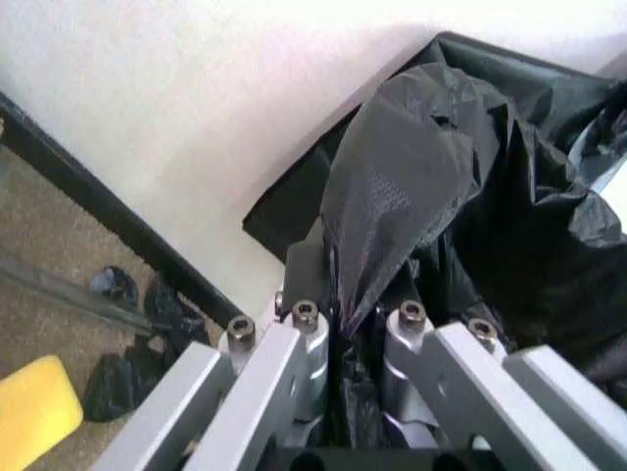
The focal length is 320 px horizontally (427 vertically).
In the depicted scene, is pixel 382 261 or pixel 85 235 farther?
pixel 85 235

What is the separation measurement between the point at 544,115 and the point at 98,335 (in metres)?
0.527

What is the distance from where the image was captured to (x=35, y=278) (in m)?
0.333

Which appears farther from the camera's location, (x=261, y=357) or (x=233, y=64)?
(x=233, y=64)

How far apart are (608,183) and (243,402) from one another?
1.469 ft

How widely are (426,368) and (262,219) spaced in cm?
29.3

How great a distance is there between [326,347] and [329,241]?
0.030m

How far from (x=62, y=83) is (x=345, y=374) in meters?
0.383

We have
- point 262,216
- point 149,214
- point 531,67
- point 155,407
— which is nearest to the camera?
point 155,407

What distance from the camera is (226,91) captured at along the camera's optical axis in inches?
12.64

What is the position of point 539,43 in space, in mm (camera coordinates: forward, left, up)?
(276, -198, 127)

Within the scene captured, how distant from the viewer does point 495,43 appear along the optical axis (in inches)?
10.92

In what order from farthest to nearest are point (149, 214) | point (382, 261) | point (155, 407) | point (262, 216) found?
point (149, 214)
point (262, 216)
point (382, 261)
point (155, 407)

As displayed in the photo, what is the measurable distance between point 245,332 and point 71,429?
0.363 meters

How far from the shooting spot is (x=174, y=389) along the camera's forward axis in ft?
0.223

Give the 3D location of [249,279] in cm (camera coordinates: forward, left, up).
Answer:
(48.3, 9.5, -4.6)

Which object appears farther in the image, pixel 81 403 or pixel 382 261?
pixel 81 403

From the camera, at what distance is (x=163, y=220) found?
1.410 feet

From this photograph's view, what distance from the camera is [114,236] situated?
0.446 m

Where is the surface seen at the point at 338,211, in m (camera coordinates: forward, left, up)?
(0.111, -0.009, 0.007)

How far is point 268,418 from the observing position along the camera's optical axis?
6.6cm

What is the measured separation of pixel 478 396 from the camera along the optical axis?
0.206ft

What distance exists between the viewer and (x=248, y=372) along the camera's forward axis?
7.1 centimetres
